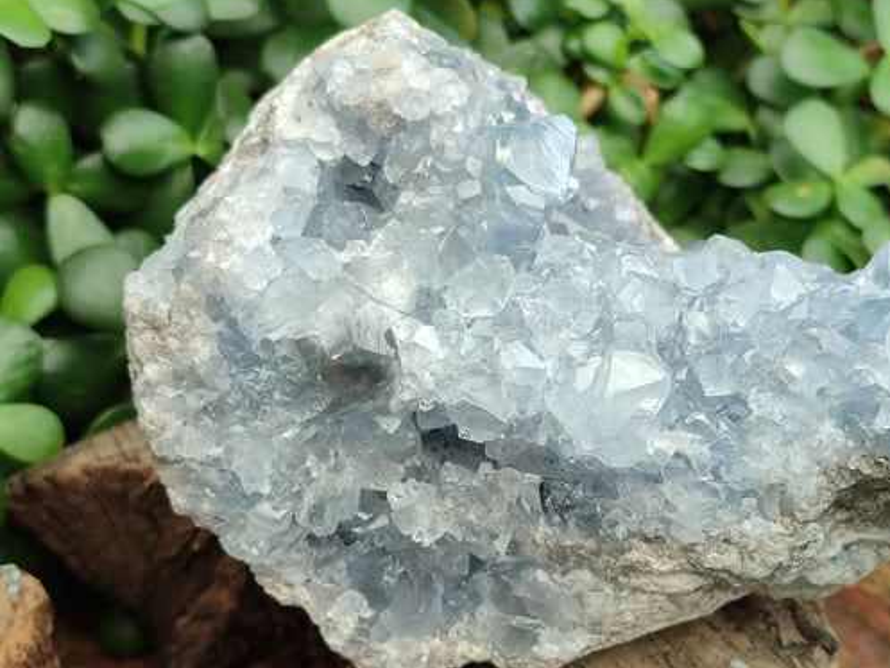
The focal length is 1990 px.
- Which is at a greater distance from the camera, the green leaf near x=183, y=79 or the mineral specimen?
- The green leaf
- Estimate how far from the lens the surface at x=744, y=360 is.
- 30.2 cm
- Estimate how far from the lens the surface at x=495, y=283 is.
- 30.0 cm
- How far into the scene is the surface at x=459, y=283, counting from the camera?
- 30.2 cm
- how about the surface at x=677, y=459, is it farther than 10 cm from the camera
Return a boolean.
- True
- How far is the surface at x=677, y=459 to the green leaf near x=183, y=79?
- 13.3 cm
- Judging from the image, how far is the surface at x=744, y=360 from the mineral specimen near x=534, y=380?
- 3.3 cm
